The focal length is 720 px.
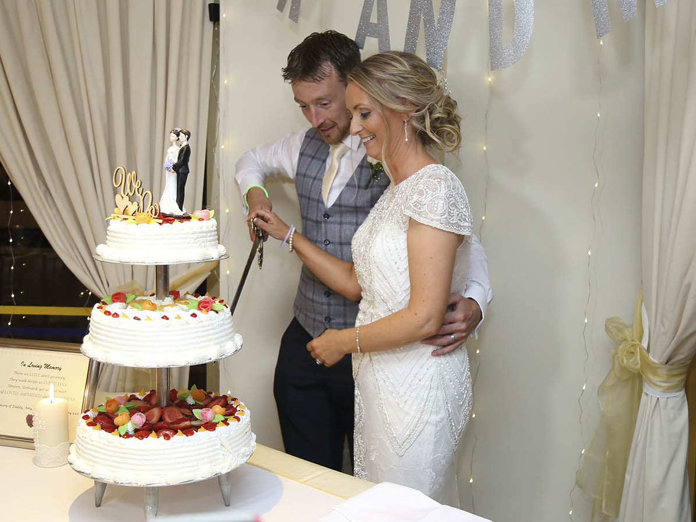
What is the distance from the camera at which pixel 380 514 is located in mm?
1385

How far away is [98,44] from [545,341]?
2075 mm

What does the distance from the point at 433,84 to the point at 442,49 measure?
1.64 ft

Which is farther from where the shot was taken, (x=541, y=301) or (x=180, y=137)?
(x=541, y=301)

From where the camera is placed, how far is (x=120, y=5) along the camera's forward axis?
288 centimetres

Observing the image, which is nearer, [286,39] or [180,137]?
[180,137]

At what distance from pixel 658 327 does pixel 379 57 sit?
3.86 feet

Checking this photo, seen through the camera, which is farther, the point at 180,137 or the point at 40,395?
the point at 40,395

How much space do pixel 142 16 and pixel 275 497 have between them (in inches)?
81.3

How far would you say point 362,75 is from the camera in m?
1.93

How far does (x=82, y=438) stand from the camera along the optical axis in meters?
1.45

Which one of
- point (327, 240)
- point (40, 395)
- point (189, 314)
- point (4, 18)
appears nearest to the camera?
point (189, 314)

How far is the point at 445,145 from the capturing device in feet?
6.47

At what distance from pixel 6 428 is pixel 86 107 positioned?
1.43m

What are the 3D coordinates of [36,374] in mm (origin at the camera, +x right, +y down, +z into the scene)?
(-837, 306, 1937)

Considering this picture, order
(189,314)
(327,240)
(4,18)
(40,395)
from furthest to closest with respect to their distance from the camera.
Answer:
1. (4,18)
2. (327,240)
3. (40,395)
4. (189,314)

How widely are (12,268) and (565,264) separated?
2347 mm

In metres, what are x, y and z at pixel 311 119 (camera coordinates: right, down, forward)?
(-0.12, -0.47, 2.36)

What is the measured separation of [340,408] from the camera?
253 cm

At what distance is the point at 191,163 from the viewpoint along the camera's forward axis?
2912 mm

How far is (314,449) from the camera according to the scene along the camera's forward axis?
8.33 ft

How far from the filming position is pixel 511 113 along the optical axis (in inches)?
100

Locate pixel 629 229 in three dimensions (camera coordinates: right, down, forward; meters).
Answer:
(0.98, -0.11, 2.49)
